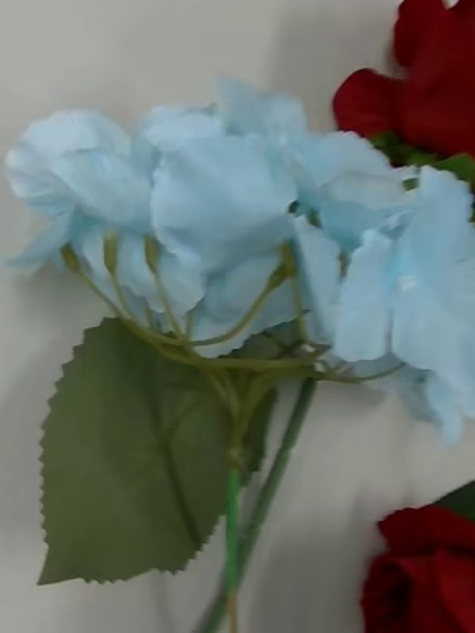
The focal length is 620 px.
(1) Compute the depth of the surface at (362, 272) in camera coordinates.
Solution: about 17.3 cm
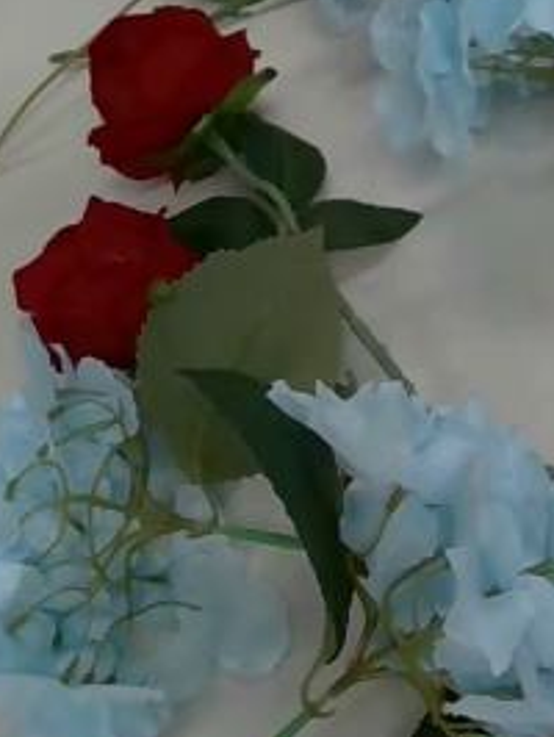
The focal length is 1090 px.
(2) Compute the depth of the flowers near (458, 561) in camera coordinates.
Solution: about 31.0 cm
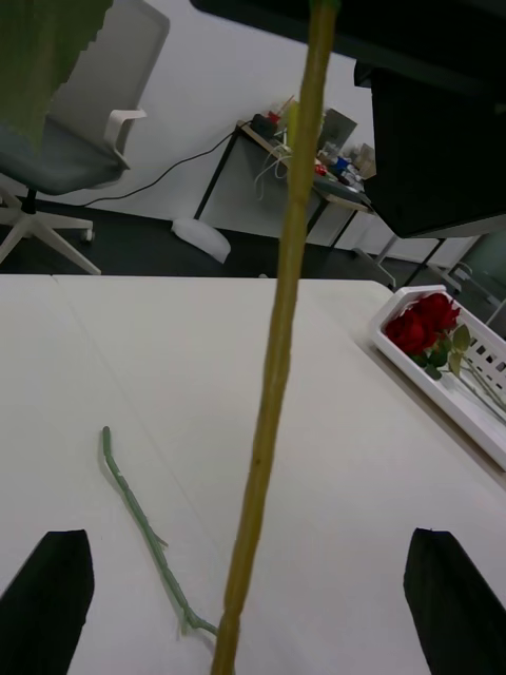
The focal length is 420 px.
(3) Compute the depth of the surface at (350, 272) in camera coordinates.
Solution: about 348.0 cm
